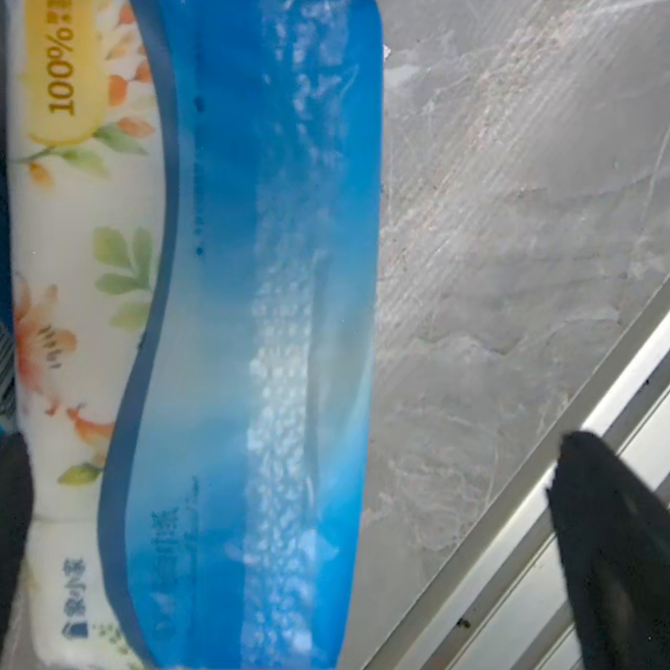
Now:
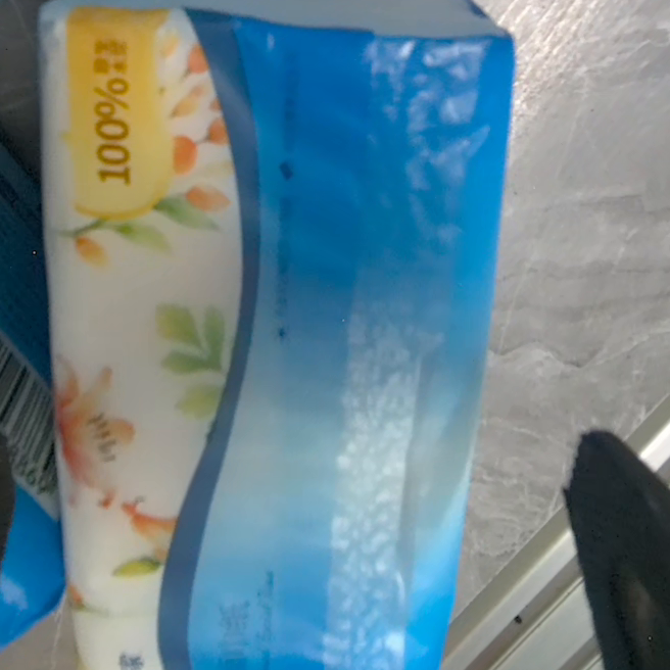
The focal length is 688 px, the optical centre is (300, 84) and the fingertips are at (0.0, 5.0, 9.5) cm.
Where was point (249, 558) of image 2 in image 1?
[177, 464]
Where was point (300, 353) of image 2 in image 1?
[215, 268]
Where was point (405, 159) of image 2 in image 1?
[292, 94]
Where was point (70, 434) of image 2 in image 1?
[24, 345]
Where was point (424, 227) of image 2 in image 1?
[311, 152]
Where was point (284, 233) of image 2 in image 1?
[198, 158]
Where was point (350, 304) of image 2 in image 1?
[254, 222]
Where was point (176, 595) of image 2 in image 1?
[113, 500]
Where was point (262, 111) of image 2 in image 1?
[179, 55]
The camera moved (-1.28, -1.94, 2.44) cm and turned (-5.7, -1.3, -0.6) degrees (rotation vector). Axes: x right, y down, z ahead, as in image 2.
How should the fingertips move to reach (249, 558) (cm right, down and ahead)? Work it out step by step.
In image 1: (177, 464)
Lens distortion: small
With the camera's turn undone = (177, 464) rotated by (5.7, 1.3, 0.6) degrees = (195, 377)
Disparity in y = 377 − 558 = -181 px
Pixels from centre = 377 − 84 = 293 px
Depth = (focal length × move down − pixels from centre × move ahead) / disparity = (688 × (-1.94) − 293 × 2.44) / (-181) = (-1334.72 − 714.92) / (-181) = -2049.64 / (-181) = 11.3 cm
Right of the camera ≈ -0.8 cm
Down from the camera ≈ 7.3 cm
From the fingertips = (right, down, depth) − fingertips = (-0.8, 7.3, 11.3) − (0.0, 5.0, 9.5) = (-0.8, 2.3, 1.8) cm
Is that point where the fingertips would close? no
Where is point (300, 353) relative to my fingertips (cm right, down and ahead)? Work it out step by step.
In image 1: (215, 268)
Lens distortion: small
With the camera's turn undone = (215, 268) rotated by (5.7, 1.3, 0.6) degrees = (231, 195)
Disparity in y = 195 − 353 = -158 px
Pixels from centre = 195 − 84 = 111 px
Depth = (focal length × move down − pixels from centre × move ahead) / disparity = (688 × (-1.94) − 111 × 2.44) / (-158) = (-1334.72 − 270.84) / (-158) = -1605.56 / (-158) = 10.2 cm
Right of the camera ≈ 0.0 cm
Down from the camera ≈ 3.7 cm
From the fingertips = (right, down, depth) − fingertips = (0.0, 3.7, 10.2) − (0.0, 5.0, 9.5) = (0.0, -1.3, 0.7) cm
Is that point where the fingertips would close? maybe
